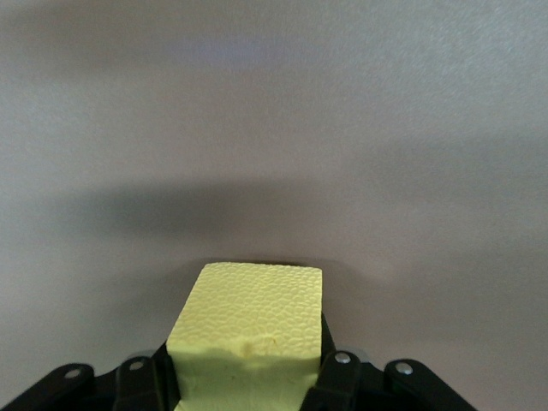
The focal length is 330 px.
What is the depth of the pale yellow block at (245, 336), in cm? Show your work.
Physical size: about 5.5 cm
Endpoints: (169, 336), (320, 336)
Size in the image = 320 - 169 = 151 px
Distance from the camera = focal length * physical size / size in the image = 330 * 5.5 / 151 = 12.0 cm
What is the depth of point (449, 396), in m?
0.09
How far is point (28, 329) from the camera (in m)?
0.23
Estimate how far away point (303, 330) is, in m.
0.12
